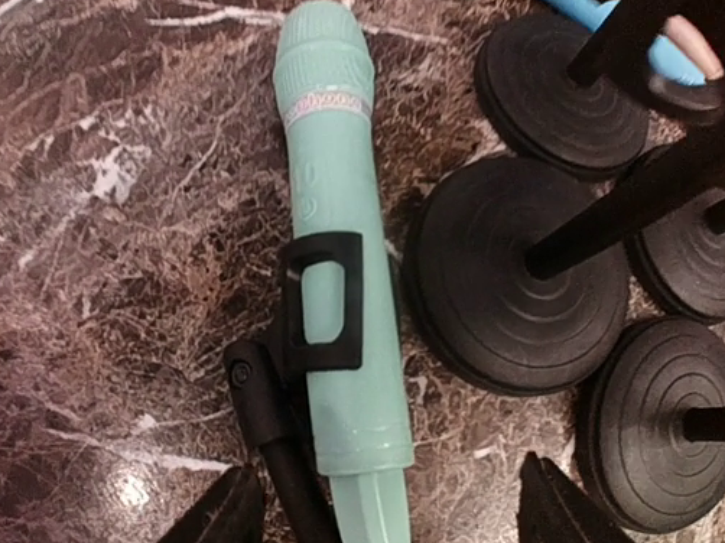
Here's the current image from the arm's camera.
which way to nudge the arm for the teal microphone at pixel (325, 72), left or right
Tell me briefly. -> Confirmed: left.
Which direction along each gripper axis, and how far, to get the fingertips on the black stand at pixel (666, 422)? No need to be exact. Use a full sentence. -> It's 5 inches to the right, 3 inches down and 3 inches forward in the gripper's frame.
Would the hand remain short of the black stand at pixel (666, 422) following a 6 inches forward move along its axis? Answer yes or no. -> no
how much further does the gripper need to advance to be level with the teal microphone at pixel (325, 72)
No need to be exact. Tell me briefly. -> Around 5 inches to go.
